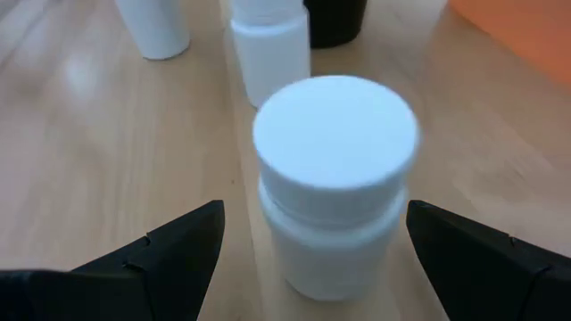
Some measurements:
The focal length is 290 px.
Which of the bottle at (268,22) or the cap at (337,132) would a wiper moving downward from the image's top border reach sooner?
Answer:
the bottle
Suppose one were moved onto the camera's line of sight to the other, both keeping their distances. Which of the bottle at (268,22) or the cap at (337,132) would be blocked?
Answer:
the bottle
